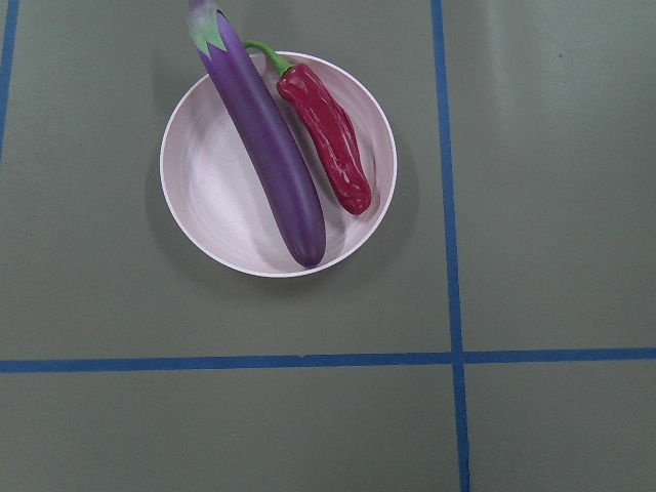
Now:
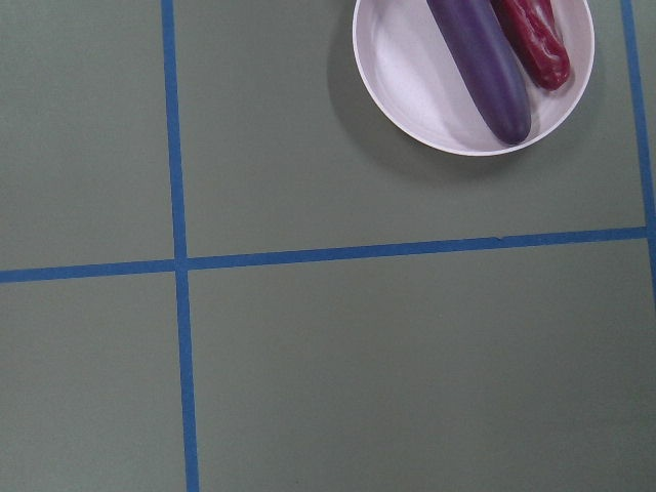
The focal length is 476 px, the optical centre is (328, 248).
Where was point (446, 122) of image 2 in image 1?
[255, 238]
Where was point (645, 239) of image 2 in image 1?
[449, 364]
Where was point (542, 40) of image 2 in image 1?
[344, 167]
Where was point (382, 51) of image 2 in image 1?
[200, 167]
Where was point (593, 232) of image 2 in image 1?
[398, 354]
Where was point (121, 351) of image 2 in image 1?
out of view
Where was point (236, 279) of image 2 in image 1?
[28, 384]
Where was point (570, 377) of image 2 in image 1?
out of view
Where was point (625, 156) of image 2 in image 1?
[435, 279]
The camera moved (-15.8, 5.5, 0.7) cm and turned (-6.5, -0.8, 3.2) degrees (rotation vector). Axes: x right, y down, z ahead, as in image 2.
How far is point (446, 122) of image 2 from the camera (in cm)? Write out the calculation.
In image 1: (255, 238)
Lens distortion: small
Without the rotation = (255, 238) rotated by (6.5, 0.8, -3.2) degrees = (259, 188)
Disparity in x = 259 - 446 = -187 px
Pixels from centre = 259 - 328 = -69 px
Depth = (focal length · move right - pixels from centre · move ahead) / disparity = (476 · (-15.8) - (-69) · 0.7) / (-187) = (-7520.8 - (-48.3)) / (-187) = -7472.5 / (-187) = 40.0 cm
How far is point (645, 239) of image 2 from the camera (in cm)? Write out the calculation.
In image 1: (449, 364)
Lens distortion: small
Without the rotation = (449, 364) rotated by (6.5, 0.8, -3.2) degrees = (458, 302)
Disparity in x = 458 - 645 = -187 px
Pixels from centre = 458 - 328 = 130 px
Depth = (focal length · move right - pixels from centre · move ahead) / disparity = (476 · (-15.8) - 130 · 0.7) / (-187) = (-7520.8 - 91) / (-187) = -7611.8 / (-187) = 40.7 cm
